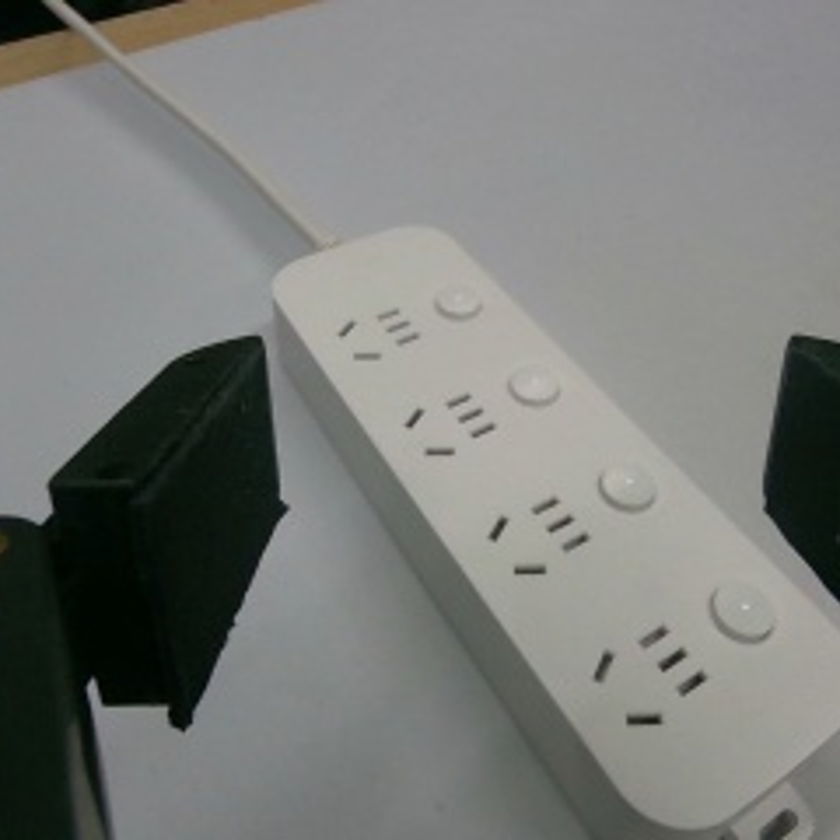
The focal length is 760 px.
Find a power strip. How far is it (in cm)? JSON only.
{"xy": [673, 673], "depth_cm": 16.5}
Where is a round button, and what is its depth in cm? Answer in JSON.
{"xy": [743, 614], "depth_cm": 17.3}
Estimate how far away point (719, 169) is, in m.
0.365
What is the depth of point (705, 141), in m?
0.381
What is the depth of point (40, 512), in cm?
22.0
